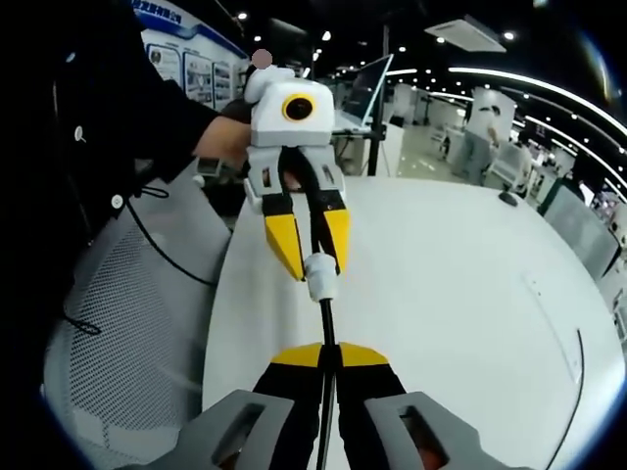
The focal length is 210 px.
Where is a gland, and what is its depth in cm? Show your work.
Location: (322, 273)
Opposite edges: (316, 252), (325, 299)
Size in pixels = √((325 − 316)² + (299 − 252)²) = 48 px
Physical size ≈ 3.0 cm
Depth = focal length × physical size / size in pixels = 210 × 3.0 / 48 = 13.1 cm
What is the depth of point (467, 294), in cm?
26.1
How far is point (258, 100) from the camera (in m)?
0.151
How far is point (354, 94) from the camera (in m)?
0.602
